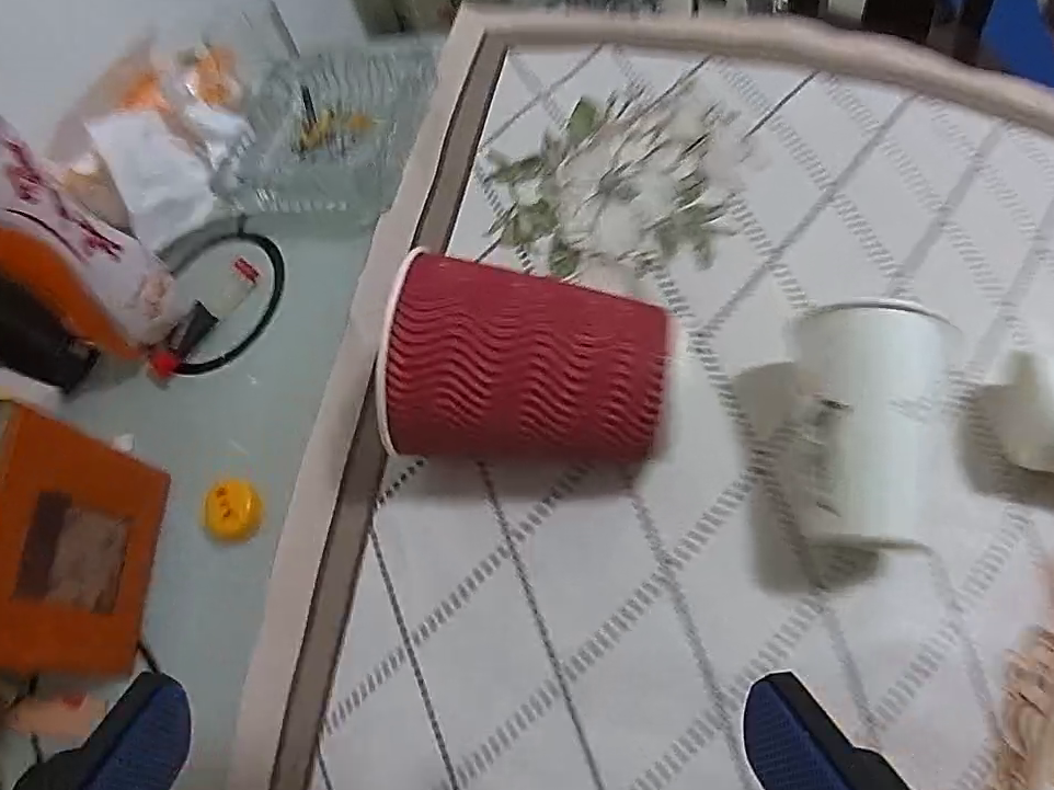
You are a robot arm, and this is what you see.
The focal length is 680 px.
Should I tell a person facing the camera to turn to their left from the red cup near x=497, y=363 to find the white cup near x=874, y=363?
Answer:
yes
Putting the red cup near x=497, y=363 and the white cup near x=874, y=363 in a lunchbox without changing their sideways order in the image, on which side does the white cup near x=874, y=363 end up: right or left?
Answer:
right
